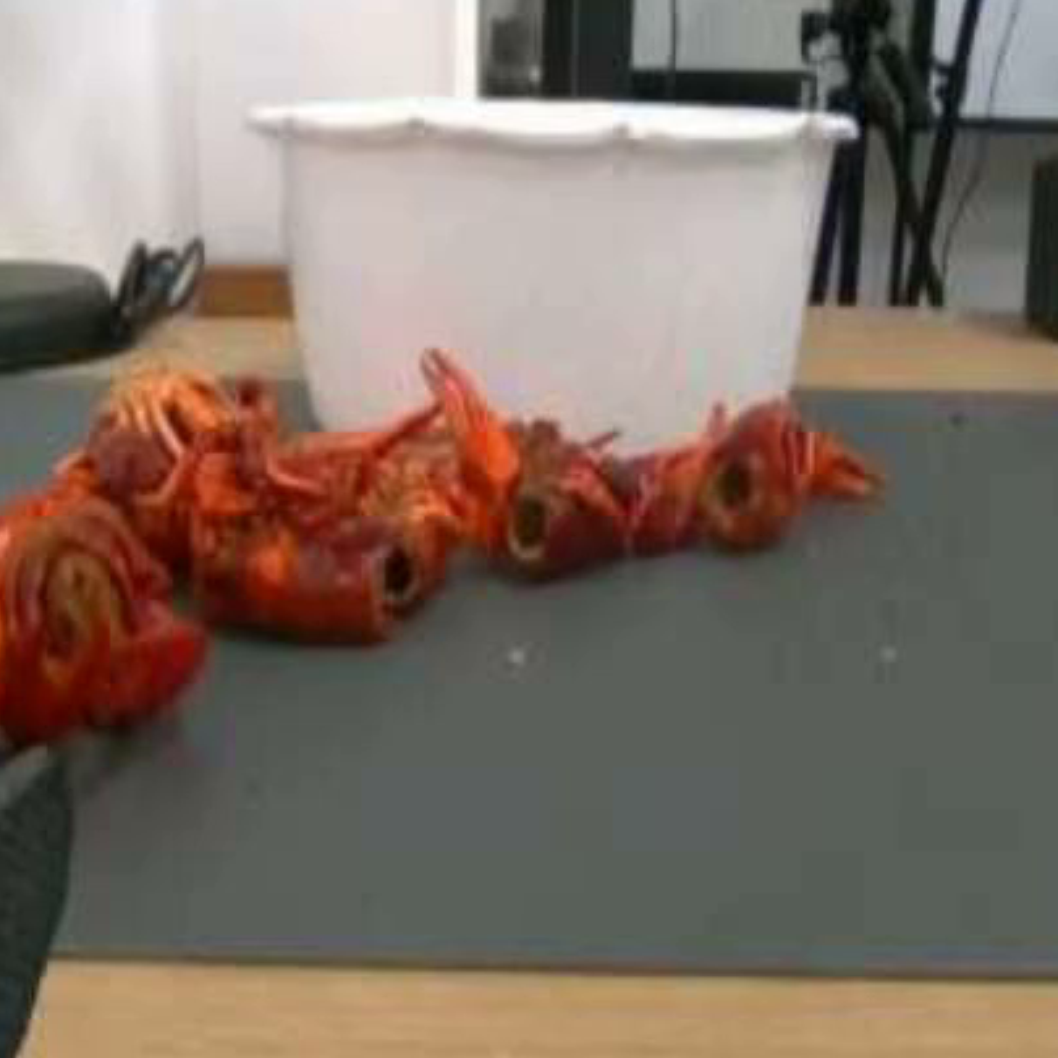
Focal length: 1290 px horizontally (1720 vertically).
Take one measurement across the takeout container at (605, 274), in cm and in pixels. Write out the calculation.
Actual span ≈ 17.9 cm
Opposite edges: (290, 260), (805, 284)
Span in the image = sqrt((805 - 290)^2 + (284 - 260)^2) = 516 px
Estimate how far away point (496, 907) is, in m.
0.22
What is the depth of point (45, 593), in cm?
27.8
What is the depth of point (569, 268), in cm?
39.7
